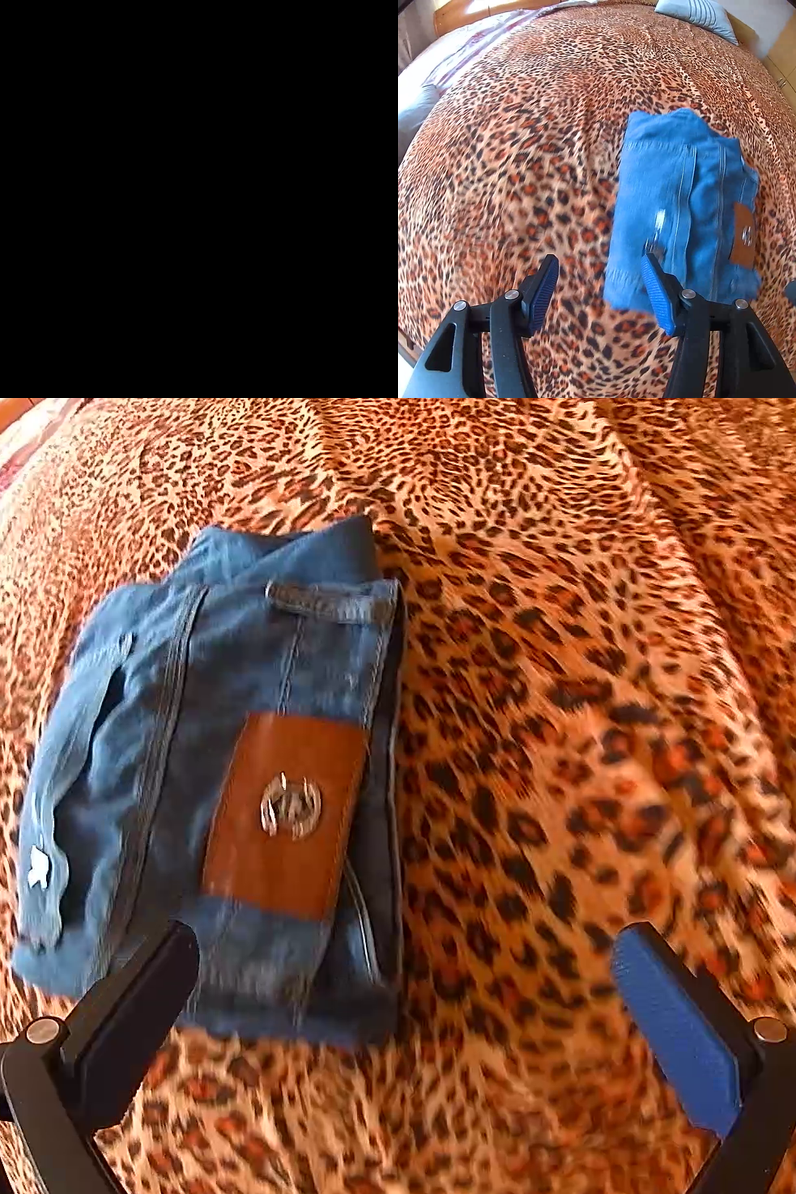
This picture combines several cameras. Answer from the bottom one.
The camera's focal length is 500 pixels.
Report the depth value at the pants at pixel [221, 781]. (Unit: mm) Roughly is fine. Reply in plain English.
The pants at pixel [221, 781] sits about 190 mm away.
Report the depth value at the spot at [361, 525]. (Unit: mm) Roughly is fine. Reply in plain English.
The spot at [361, 525] sits about 230 mm away.
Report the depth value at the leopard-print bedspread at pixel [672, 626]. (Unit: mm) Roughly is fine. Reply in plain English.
The leopard-print bedspread at pixel [672, 626] sits about 214 mm away.
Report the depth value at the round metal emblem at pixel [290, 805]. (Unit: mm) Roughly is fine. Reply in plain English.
The round metal emblem at pixel [290, 805] sits about 186 mm away.
